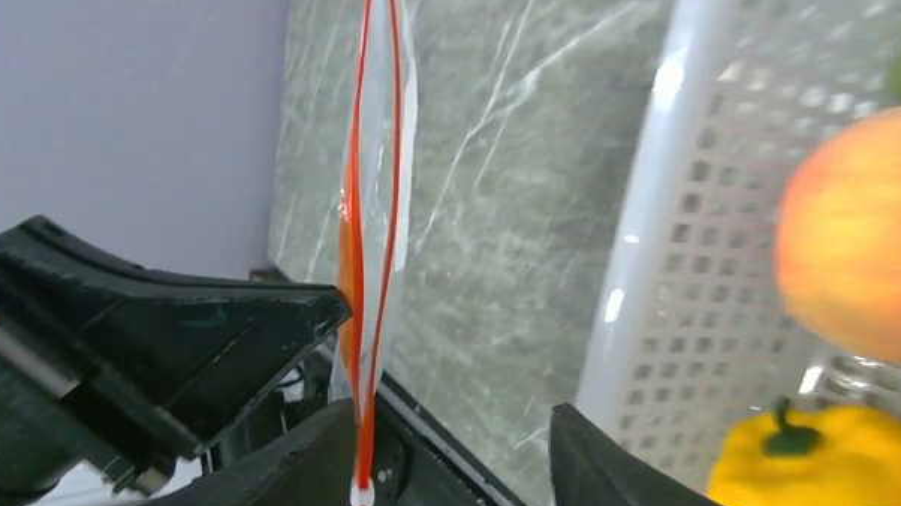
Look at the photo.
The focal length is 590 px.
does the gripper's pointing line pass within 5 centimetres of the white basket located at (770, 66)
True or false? false
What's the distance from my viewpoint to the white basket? approx. 19 centimetres
